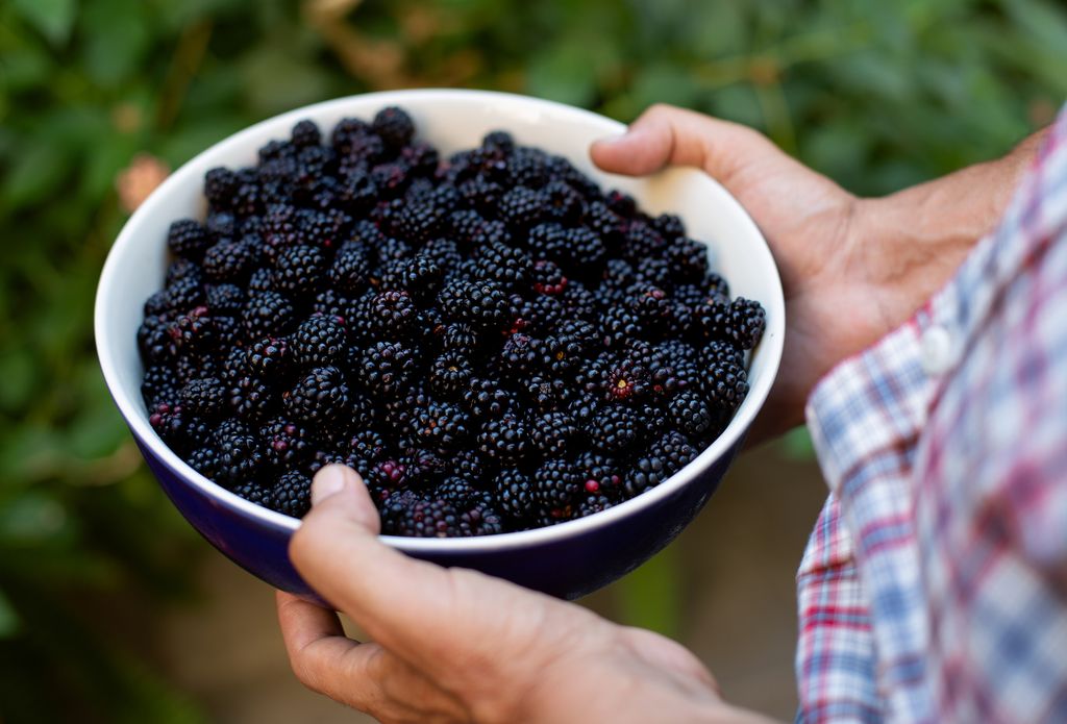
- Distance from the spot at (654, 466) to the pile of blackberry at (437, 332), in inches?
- 3.6 inches.
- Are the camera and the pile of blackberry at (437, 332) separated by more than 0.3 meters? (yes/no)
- Yes.
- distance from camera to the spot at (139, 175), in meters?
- 0.636 meters.
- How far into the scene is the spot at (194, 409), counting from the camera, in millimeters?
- 469 millimeters.
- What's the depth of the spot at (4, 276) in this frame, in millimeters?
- 693 millimeters.
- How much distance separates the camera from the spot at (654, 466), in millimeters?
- 455 millimeters.
